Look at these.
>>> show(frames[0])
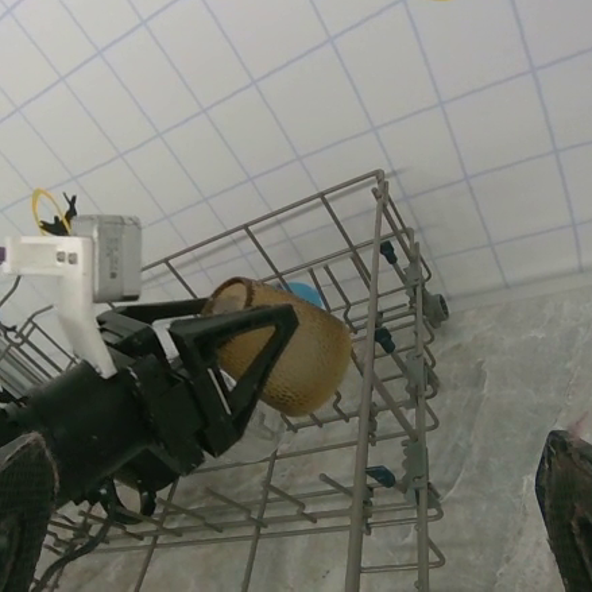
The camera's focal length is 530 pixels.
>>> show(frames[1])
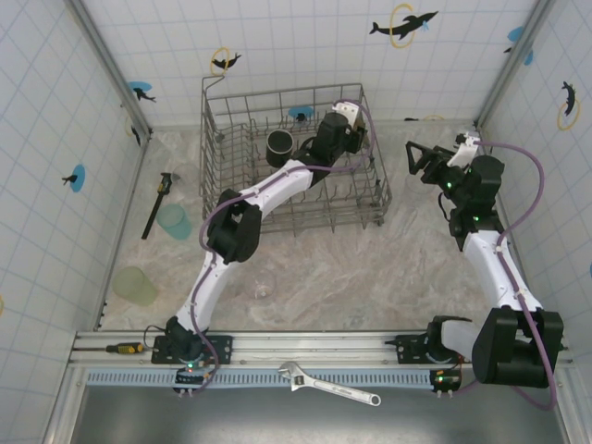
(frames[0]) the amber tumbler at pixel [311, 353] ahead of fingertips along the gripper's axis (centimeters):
19.4
